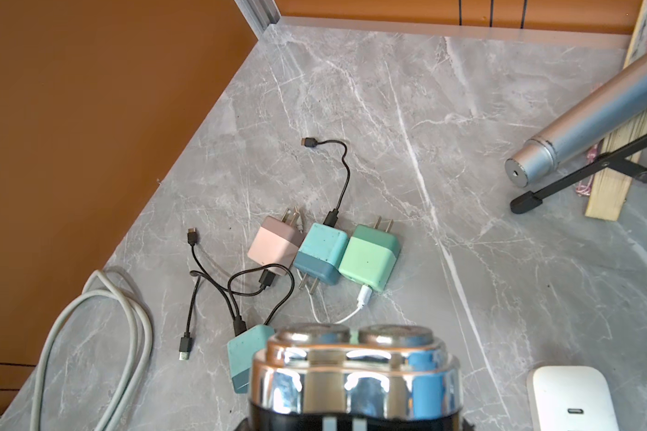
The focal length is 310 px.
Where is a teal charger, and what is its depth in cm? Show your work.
Location: (321, 252)
Endpoints: (313, 276), (331, 227)
Apparent size = sqrt((331 - 313)**2 + (276 - 227)**2) = 52 px
True size ~ 4.6 cm
Depth = focal length * true size / apparent size = 310 * 4.6 / 52 = 27.4 cm
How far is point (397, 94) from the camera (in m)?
0.358
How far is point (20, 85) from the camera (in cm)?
34.3
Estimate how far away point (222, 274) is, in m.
0.352
